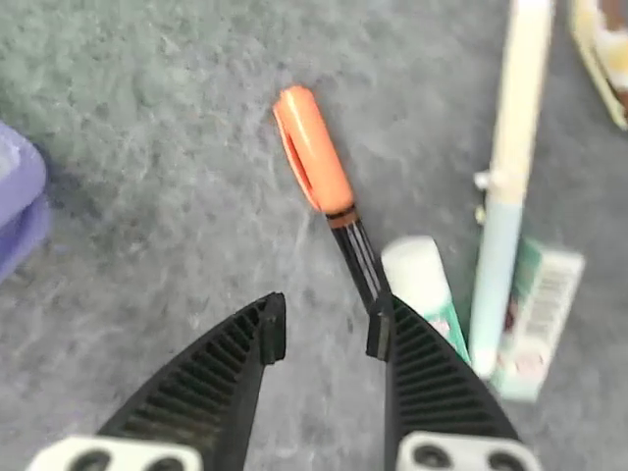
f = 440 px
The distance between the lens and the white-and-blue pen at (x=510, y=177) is 16 cm.
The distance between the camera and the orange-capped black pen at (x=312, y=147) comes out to 15 cm.
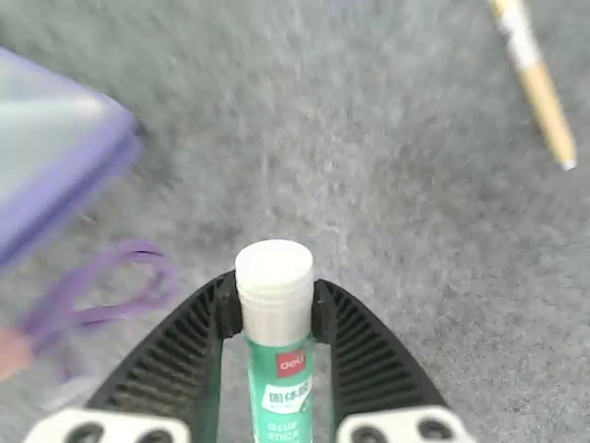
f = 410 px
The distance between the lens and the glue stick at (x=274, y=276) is 11 cm.
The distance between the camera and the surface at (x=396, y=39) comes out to 26 cm.
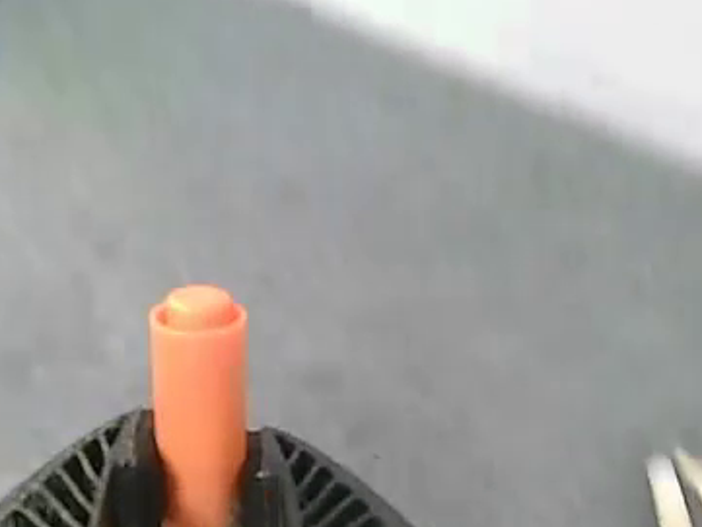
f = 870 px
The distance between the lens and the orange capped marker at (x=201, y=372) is 11 cm.
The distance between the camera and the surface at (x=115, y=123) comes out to 54 cm.
